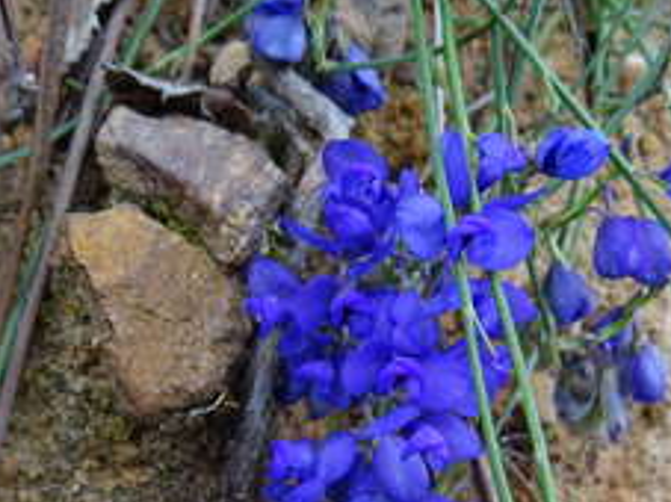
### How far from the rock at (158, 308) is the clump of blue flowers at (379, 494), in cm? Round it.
3

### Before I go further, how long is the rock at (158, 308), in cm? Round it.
2

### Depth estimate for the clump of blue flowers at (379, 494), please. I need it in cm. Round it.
16

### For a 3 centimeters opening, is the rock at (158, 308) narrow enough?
Yes

